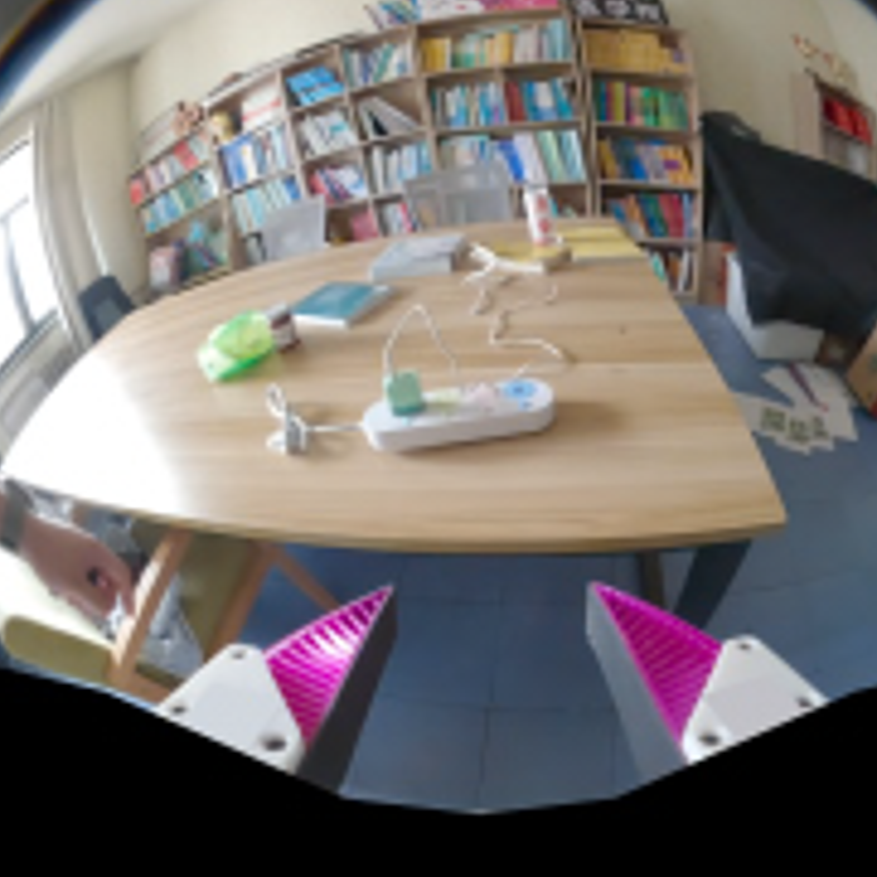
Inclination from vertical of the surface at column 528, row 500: 90°
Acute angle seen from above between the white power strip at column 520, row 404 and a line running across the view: 1°
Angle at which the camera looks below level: 41°
